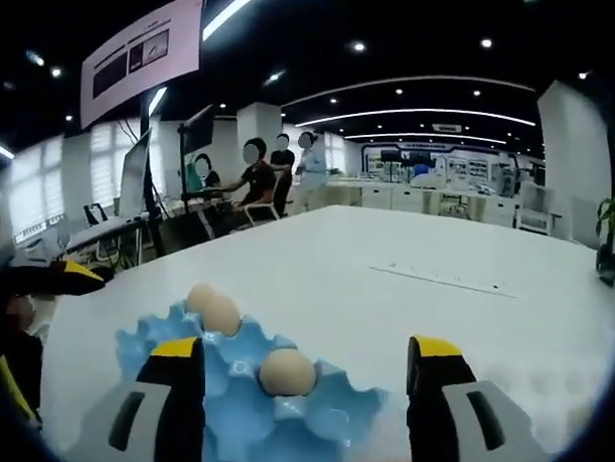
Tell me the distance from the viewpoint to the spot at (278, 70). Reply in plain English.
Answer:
Estimated at 2.96 meters.
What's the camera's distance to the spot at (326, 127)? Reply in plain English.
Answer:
Estimated at 5.61 meters.
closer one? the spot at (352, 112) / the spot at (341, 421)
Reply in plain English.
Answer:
Should be the spot at (341, 421).
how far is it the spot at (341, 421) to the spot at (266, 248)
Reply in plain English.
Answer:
They're about 0.44 meters apart.
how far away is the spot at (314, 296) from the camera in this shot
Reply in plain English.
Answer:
The camera is 0.29 meters from the spot at (314, 296).
